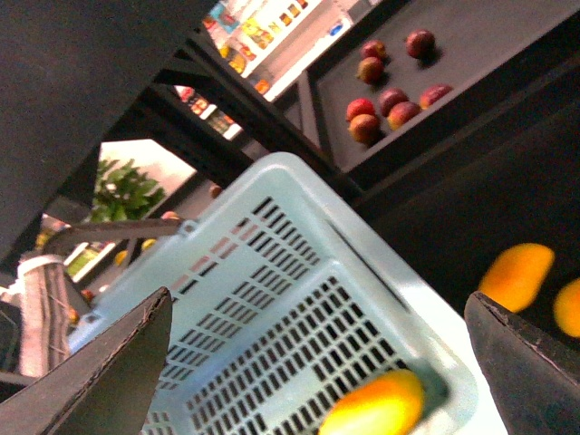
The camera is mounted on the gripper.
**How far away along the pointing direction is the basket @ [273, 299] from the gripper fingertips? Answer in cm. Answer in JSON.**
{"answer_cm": 29.9}

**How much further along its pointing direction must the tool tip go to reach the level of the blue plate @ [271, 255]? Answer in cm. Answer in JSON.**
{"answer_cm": null}

